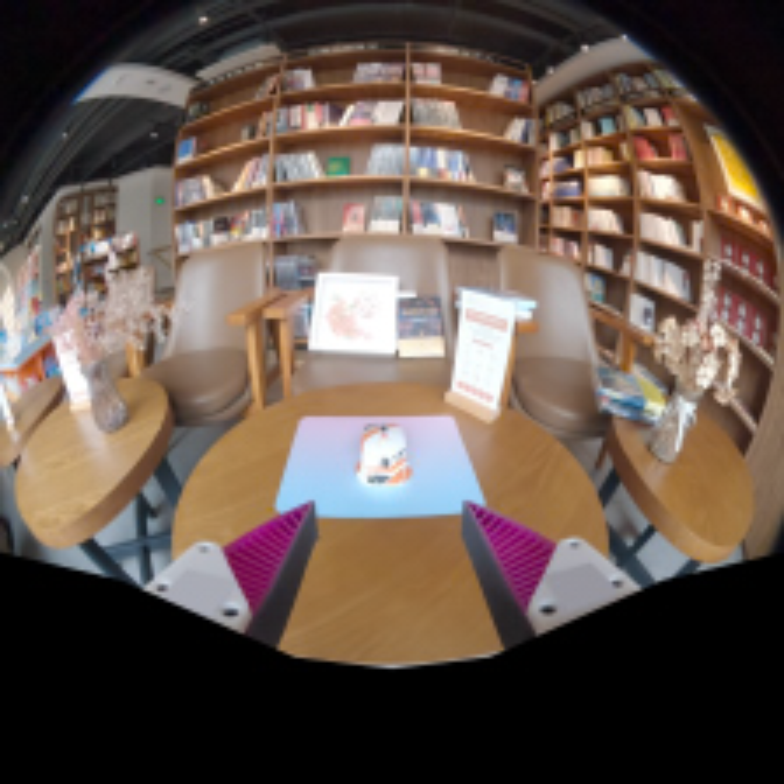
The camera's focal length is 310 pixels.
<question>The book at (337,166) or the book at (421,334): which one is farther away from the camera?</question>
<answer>the book at (337,166)</answer>
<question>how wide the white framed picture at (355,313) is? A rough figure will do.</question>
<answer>around 11 inches</answer>
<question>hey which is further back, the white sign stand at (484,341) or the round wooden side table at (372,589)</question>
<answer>the white sign stand</answer>
